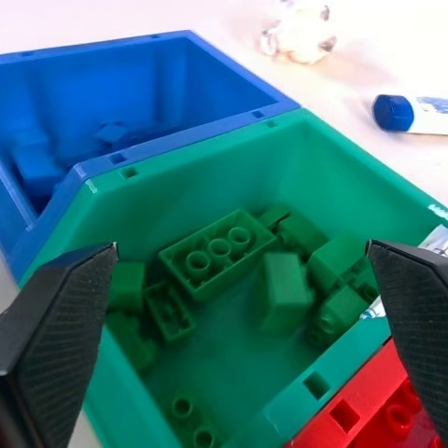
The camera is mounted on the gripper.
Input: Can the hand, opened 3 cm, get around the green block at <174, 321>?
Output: Yes
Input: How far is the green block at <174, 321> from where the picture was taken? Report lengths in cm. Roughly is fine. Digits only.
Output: 18
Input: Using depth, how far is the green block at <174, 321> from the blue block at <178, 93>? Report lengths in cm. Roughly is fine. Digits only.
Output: 18
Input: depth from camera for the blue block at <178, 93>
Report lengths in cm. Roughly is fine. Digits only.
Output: 28
